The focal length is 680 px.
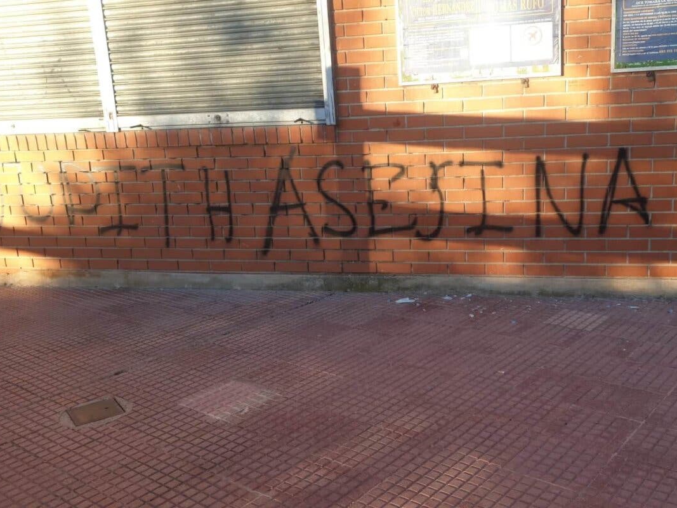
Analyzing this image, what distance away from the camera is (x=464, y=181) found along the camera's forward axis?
6.18m

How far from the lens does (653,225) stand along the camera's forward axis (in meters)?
5.85

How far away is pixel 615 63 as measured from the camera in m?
5.63

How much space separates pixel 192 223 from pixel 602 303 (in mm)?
3999

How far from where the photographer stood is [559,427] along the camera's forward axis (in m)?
3.87

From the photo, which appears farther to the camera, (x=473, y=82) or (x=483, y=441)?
(x=473, y=82)

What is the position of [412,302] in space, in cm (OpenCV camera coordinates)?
(69, 45, 633)

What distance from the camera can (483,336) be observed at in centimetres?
537

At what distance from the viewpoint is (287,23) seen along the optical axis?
624 cm

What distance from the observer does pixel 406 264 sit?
6.50m

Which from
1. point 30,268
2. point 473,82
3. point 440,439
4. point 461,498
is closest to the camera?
point 461,498

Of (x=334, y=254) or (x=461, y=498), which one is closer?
(x=461, y=498)

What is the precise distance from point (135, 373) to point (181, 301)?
1815 millimetres

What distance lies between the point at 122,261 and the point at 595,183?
4.78 metres

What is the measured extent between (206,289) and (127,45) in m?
2.55

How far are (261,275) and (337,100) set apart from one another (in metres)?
1.92

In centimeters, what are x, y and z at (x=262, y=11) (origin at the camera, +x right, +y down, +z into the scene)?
(-71, -225, 628)

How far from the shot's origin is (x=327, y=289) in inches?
267

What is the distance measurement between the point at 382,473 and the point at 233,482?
76cm

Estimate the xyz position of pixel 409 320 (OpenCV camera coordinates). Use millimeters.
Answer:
(610, 575, 5831)

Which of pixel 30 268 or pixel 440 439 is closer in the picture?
pixel 440 439

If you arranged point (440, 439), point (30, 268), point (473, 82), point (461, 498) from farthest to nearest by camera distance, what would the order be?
point (30, 268), point (473, 82), point (440, 439), point (461, 498)

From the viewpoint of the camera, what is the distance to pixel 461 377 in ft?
15.2
